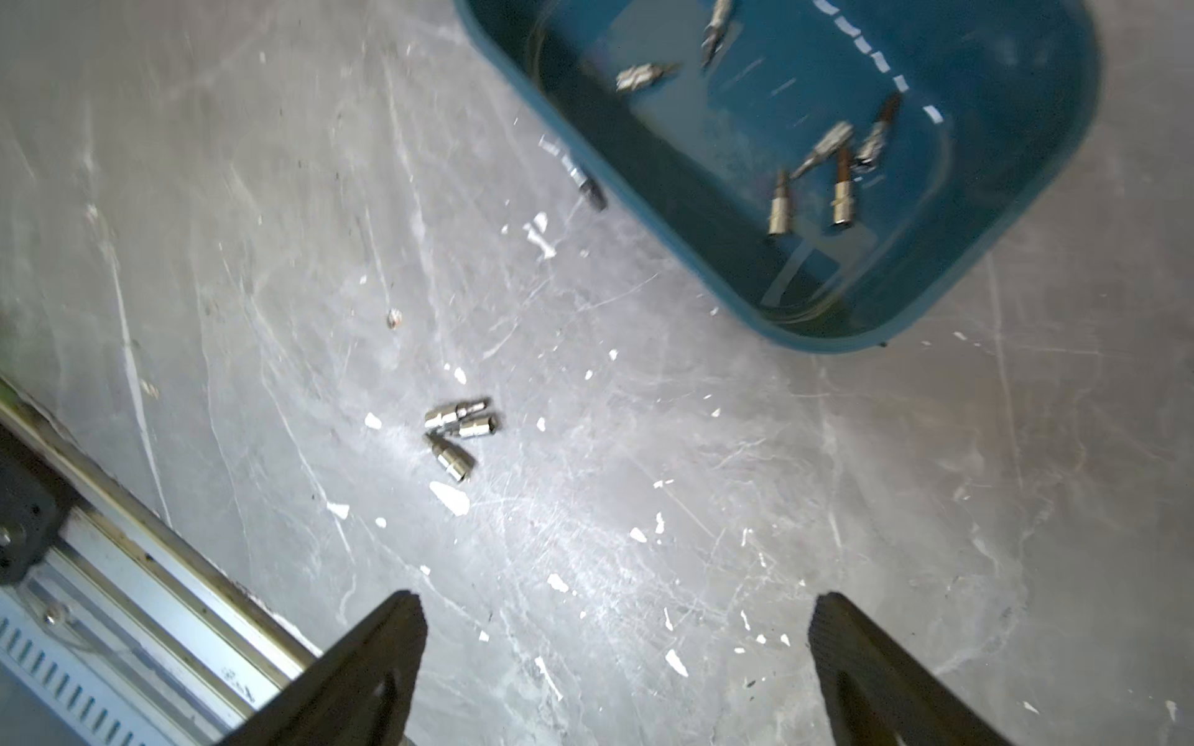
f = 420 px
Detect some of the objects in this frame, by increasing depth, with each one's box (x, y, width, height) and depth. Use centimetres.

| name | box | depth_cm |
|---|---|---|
| blue plastic bin | [456, 0, 643, 352] | 17.7 |
| silver metal connector | [853, 91, 49, 82] | 21.8 |
| silver metal connector | [831, 145, 23, 82] | 21.9 |
| silver metal connector | [792, 121, 62, 59] | 22.0 |
| silver metal connector | [768, 168, 24, 68] | 22.3 |
| silver metal connector | [616, 63, 64, 30] | 23.3 |
| silver metal connector | [448, 415, 49, 24] | 24.1 |
| silver metal connector | [424, 434, 50, 48] | 24.3 |

